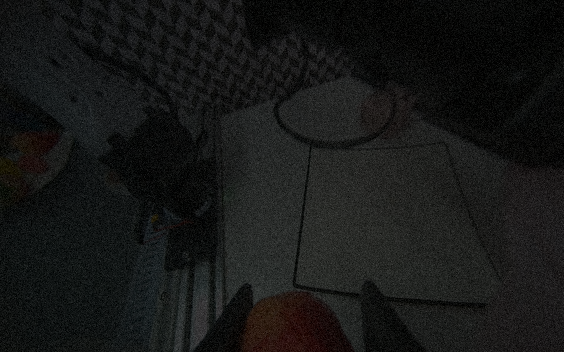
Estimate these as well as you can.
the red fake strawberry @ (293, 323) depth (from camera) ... 2.7 inches
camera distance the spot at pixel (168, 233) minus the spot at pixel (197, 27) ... -3.9 inches
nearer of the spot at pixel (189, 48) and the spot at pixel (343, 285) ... The spot at pixel (343, 285)
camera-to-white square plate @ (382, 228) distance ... 10.5 inches
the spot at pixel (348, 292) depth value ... 9.0 inches
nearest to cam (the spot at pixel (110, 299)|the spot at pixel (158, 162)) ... The spot at pixel (158, 162)
